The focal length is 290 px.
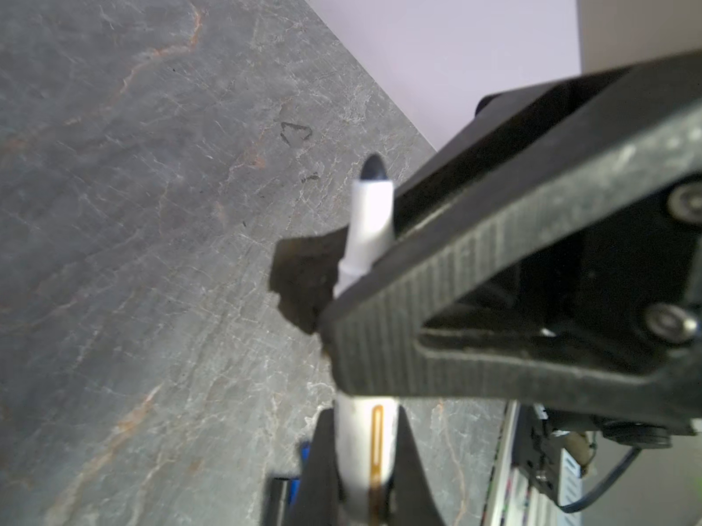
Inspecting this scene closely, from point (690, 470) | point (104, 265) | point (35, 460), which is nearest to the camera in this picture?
point (35, 460)

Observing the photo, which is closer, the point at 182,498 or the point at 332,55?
the point at 182,498

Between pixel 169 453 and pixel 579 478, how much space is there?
0.477 meters

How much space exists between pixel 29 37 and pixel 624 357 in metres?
0.434

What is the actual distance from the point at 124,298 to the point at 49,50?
22.5cm

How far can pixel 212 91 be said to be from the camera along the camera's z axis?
33.0 centimetres

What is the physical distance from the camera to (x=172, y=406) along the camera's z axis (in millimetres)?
209

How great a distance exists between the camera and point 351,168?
395mm

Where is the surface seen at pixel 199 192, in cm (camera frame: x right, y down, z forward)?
(-14.1, -6.2, 27.8)

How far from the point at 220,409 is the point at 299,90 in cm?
37.1

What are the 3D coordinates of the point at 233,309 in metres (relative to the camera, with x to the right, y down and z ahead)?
(-0.099, 0.036, 0.253)

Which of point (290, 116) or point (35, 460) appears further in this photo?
point (290, 116)

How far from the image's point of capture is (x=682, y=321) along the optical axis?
0.051 m

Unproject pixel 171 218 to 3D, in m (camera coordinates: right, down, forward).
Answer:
(-0.154, -0.036, 0.257)

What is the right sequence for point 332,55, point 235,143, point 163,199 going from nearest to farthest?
point 163,199
point 235,143
point 332,55

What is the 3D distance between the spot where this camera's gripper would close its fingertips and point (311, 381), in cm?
17.7

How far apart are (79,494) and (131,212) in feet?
0.584

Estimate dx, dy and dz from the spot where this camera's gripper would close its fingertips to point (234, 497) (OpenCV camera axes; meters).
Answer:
(-0.081, 0.101, 0.112)

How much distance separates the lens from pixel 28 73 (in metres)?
0.245

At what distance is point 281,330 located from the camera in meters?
0.266

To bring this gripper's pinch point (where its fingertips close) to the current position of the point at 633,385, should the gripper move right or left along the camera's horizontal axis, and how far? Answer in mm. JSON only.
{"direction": "right", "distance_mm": 52}

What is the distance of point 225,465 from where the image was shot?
0.691 ft

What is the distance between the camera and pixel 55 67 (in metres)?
0.257

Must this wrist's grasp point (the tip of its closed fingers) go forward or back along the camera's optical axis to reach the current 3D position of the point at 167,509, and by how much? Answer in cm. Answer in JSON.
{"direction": "forward", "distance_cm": 9.4}

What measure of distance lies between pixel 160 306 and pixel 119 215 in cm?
7.7

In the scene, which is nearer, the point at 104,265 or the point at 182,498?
the point at 182,498

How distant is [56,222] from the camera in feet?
0.711
